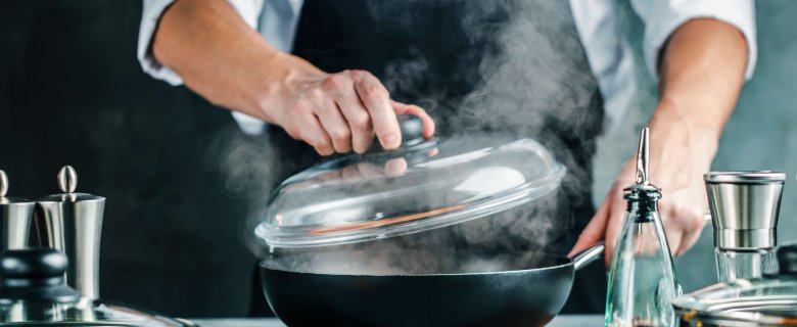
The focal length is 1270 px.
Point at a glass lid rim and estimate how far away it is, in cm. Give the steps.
Position in the image: (414, 225)
Edge pixels: (270, 246), (558, 185)
Apparent size = √((558 - 270)² + (246 - 185)²) = 294 px
True size ≈ 27.5 cm
Depth = focal length · true size / apparent size = 1270 · 27.5 / 294 = 118.8 cm
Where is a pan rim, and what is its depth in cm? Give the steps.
Position in the image: (430, 275)
Edge pixels: (262, 266), (571, 266)
Apparent size = 571 - 262 = 309 px
True size ≈ 26.9 cm
Depth = focal length · true size / apparent size = 1270 · 26.9 / 309 = 110.6 cm
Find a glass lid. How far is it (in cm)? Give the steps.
Position in the image: (408, 190)
Edge pixels: (258, 227), (558, 162)
Apparent size = √((558 - 258)² + (227 - 162)²) = 307 px
True size ≈ 29.4 cm
Depth = focal length · true size / apparent size = 1270 · 29.4 / 307 = 121.6 cm
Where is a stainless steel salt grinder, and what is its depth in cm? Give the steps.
Position in the image: (75, 231)
Edge pixels: (61, 169), (89, 297)
Apparent size = √((89 - 61)² + (297 - 169)²) = 131 px
True size ≈ 12.3 cm
Depth = focal length · true size / apparent size = 1270 · 12.3 / 131 = 119.2 cm
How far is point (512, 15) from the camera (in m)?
1.548
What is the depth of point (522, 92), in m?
1.552
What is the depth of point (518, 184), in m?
1.207
